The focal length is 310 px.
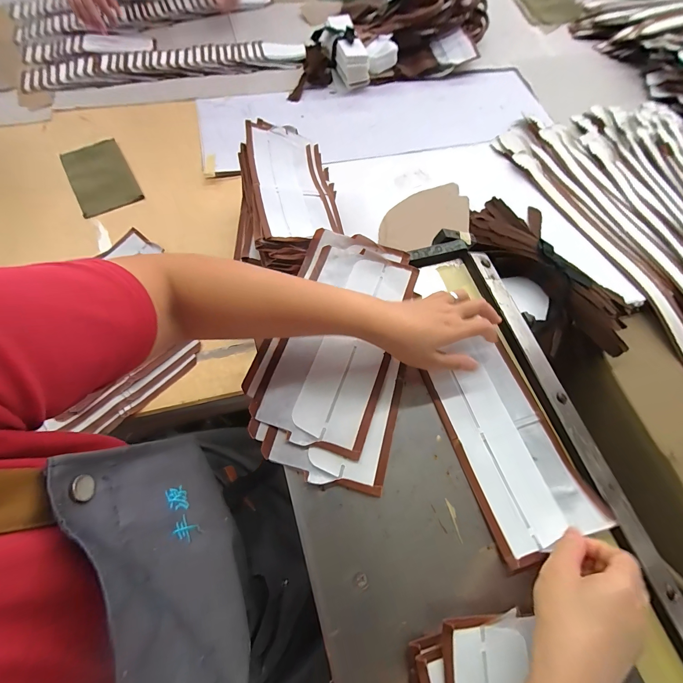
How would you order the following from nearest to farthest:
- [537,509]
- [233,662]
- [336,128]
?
[233,662]
[537,509]
[336,128]

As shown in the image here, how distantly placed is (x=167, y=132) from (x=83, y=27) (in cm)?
43.2

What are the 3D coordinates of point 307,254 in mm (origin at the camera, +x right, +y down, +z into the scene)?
(-44, -113, 403)

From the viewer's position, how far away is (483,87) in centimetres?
76.0

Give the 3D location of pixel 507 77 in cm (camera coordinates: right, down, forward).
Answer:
(41.8, -66.5, 78.5)

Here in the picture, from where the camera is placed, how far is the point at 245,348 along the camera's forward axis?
0.489 m

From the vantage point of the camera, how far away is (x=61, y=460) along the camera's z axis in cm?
16.5

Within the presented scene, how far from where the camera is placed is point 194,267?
270mm

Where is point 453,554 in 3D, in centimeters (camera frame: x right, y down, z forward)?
(10.3, 19.6, 28.7)

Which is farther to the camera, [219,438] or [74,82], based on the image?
[74,82]

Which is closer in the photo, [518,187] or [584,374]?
[584,374]

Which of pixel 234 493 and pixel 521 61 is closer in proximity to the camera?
pixel 234 493

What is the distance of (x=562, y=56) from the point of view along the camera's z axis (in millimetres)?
821

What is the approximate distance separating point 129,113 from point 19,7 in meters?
0.544

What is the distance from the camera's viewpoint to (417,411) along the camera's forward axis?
0.334 m

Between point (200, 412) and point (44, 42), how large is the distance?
1075mm

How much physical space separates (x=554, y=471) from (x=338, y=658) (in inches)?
10.17

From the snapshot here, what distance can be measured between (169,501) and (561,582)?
294 millimetres

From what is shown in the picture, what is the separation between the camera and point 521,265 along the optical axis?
52.4cm

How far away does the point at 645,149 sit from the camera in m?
0.685

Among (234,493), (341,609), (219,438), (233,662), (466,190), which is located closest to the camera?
(233,662)

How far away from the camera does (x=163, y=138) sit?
706 mm

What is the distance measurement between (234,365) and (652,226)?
2.671ft
